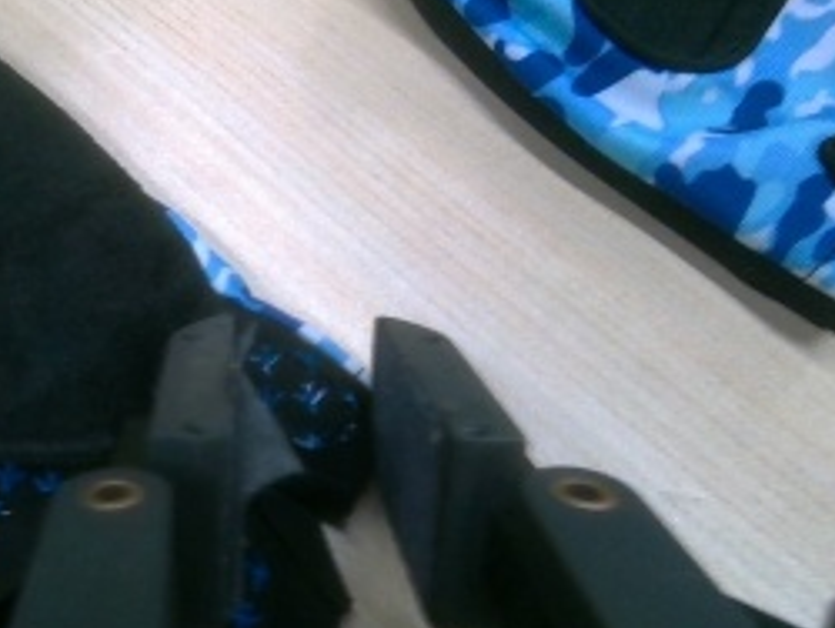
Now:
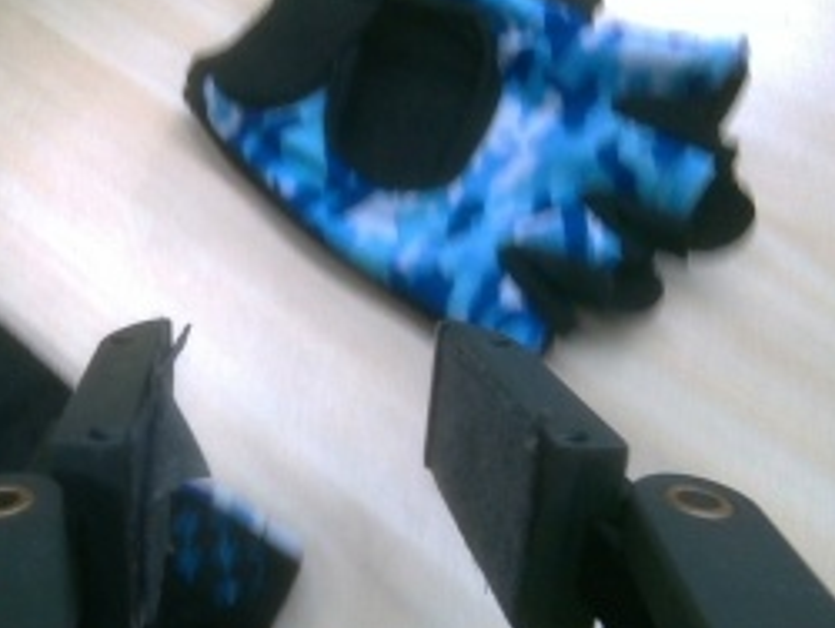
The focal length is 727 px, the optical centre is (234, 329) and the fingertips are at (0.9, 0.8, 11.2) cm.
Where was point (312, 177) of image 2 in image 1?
[551, 37]
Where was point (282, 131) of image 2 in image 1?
out of view
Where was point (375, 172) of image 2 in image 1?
[632, 36]
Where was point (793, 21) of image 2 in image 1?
out of view
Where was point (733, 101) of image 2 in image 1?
out of view
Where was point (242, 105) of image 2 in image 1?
out of view
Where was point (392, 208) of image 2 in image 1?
[657, 84]
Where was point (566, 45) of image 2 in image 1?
out of view
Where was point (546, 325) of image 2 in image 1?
out of view
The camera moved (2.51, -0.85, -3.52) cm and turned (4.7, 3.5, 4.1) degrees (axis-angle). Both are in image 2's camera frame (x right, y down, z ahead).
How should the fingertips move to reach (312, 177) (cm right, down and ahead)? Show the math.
Match in image 1: (551, 37)
Lens distortion: small
With the camera's turn undone = (551, 37) rotated by (-4.7, -3.5, -4.1) degrees = (473, 91)
Parallax in x = 473 − 312 = 161 px
Pixels from centre = 473 − 234 = 239 px
Depth = (focal length × move right − pixels from centre × move ahead) ÷ parallax = (727 × 2.51 − 239 × (-3.52)) ÷ 161 = (1824.77 − (-841.28)) ÷ 161 = 2666.05 ÷ 161 = 16.6 cm
Right of the camera = (x − centre x) × depth ÷ focal length = (312 − 234) × 16.6 ÷ 727 = 1.8 cm
Down from the camera = (y − centre y) × depth ÷ focal length = (177 − 329) × 16.6 ÷ 727 = -3.5 cm
Offset = (right, down, depth) − fingertips = (1.8, -3.5, 16.6) − (0.9, 0.8, 11.2) = (0.9, -4.3, 5.4) cm
Is that point where the fingertips would close? no
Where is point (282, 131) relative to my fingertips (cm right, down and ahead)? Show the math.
Match in image 1: out of view, so can't triangulate
Depth ≈ 16.7 cm
Right of the camera = (x − centre x) × depth ÷ focal length = (282 − 234) × 16.7 ÷ 727 = 1.1 cm
Down from the camera = (y − centre y) × depth ÷ focal length = (131 − 329) × 16.7 ÷ 727 = -4.5 cm
Offset = (right, down, depth) − fingertips = (1.1, -4.5, 16.7) − (0.9, 0.8, 11.2) = (0.2, -5.3, 5.5) cm
Is that point where the fingertips would close? no
